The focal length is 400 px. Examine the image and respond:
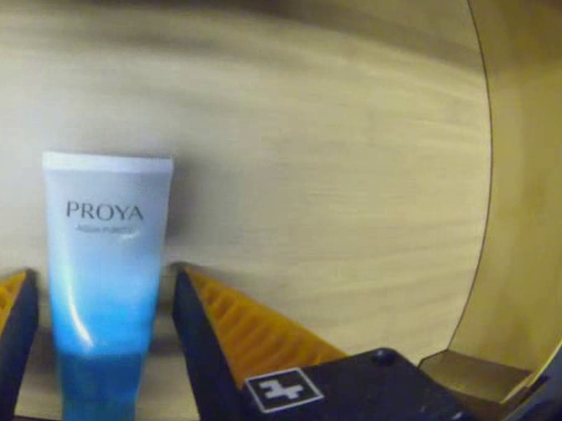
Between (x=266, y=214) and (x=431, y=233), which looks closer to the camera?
(x=266, y=214)

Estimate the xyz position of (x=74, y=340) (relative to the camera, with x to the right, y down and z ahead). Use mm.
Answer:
(-64, 56, 119)

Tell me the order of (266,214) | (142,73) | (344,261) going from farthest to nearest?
1. (344,261)
2. (266,214)
3. (142,73)

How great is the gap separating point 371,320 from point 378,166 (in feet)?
0.301

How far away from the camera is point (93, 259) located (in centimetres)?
11.5

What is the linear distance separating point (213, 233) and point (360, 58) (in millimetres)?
113

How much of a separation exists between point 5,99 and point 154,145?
2.37 inches

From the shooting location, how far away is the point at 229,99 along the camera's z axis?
0.490ft

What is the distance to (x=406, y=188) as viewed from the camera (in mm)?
198

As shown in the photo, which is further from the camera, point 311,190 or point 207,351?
point 311,190

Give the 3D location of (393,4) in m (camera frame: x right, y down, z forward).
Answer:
(0.074, -0.117, 0.185)

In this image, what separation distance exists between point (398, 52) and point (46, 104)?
0.173m

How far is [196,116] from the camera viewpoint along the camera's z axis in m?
0.144

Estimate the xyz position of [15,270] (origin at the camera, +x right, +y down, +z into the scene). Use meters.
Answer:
(-0.095, 0.031, 0.124)

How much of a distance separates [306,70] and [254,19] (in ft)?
0.110

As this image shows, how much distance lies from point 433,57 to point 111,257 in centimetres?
20.1

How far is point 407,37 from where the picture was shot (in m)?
0.191

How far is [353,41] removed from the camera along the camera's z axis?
17.3 cm

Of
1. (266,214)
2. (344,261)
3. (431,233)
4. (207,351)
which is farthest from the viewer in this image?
(431,233)

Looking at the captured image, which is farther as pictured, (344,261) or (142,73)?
(344,261)

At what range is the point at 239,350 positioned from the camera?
107 millimetres

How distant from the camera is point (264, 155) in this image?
159 mm

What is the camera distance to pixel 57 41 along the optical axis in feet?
0.380
